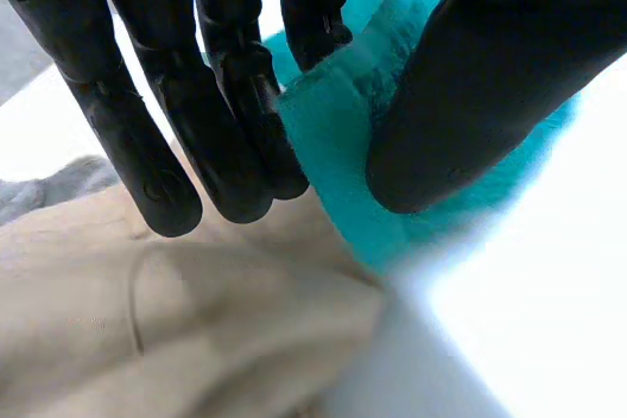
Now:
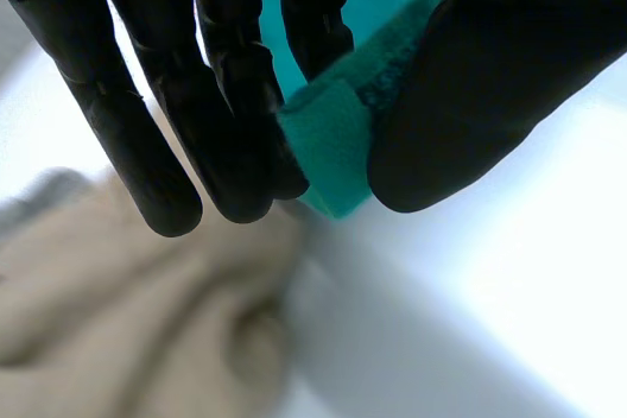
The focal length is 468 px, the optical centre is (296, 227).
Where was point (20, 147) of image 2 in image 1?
[60, 121]
